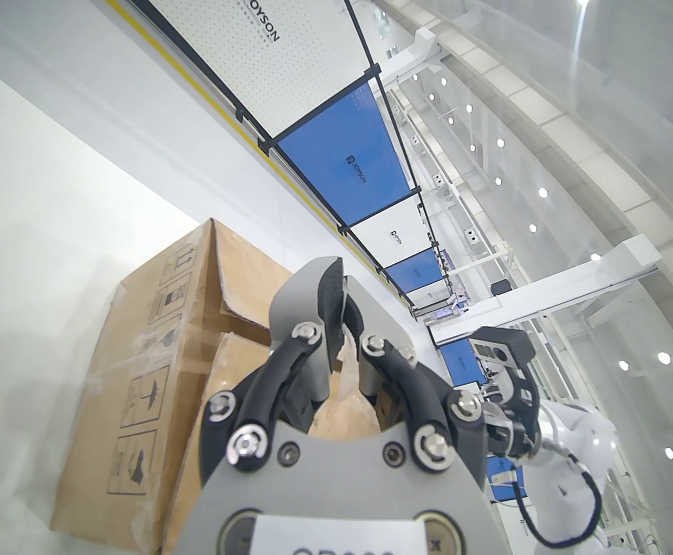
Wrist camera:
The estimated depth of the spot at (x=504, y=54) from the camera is 18.1 ft.
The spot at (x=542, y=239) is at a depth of 22.3 ft.
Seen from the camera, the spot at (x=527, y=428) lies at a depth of 0.9 ft.
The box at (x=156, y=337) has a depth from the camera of 0.6 ft.
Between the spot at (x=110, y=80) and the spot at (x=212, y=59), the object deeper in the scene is the spot at (x=212, y=59).
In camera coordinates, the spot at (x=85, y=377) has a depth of 0.7 ft.
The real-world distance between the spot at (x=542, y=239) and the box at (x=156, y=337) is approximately 28.8 ft.
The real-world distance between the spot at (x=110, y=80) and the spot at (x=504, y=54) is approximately 26.3 ft.
